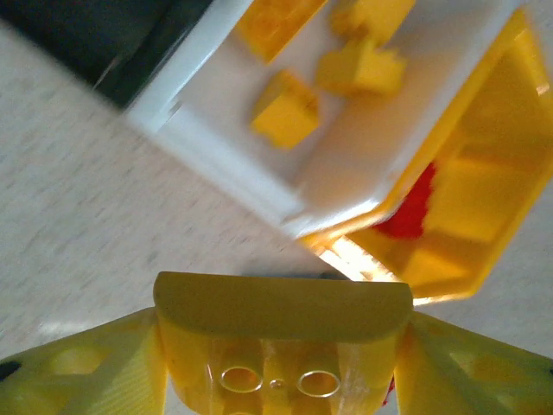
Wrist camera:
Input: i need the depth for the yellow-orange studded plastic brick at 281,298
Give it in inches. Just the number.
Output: 3
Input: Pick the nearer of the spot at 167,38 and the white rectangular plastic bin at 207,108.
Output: spot at 167,38
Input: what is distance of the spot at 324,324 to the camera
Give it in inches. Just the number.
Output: 3
